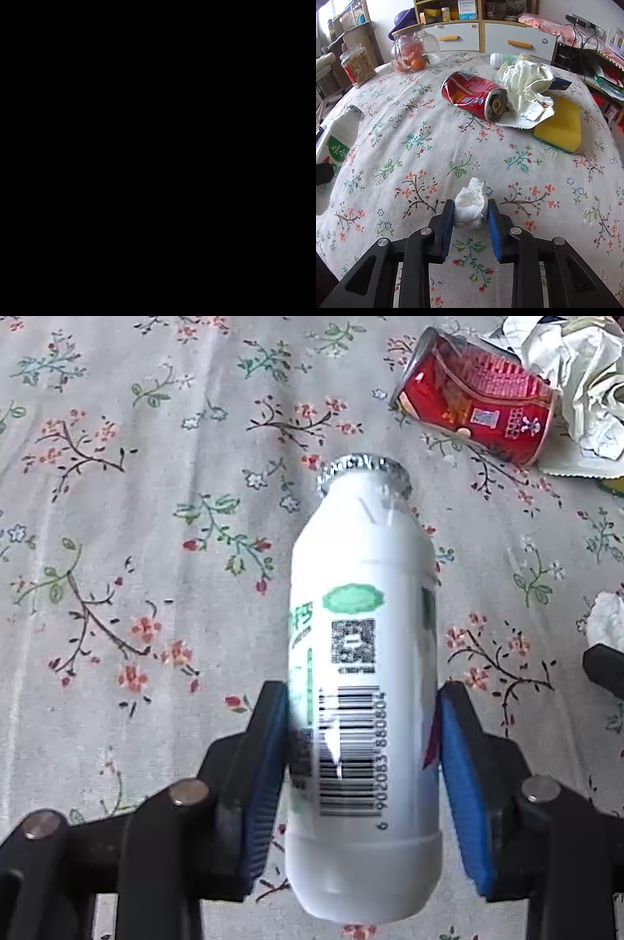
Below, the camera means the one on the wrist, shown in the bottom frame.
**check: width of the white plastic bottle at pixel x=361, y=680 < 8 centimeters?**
yes

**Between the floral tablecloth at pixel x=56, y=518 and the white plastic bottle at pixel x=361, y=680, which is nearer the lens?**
the white plastic bottle

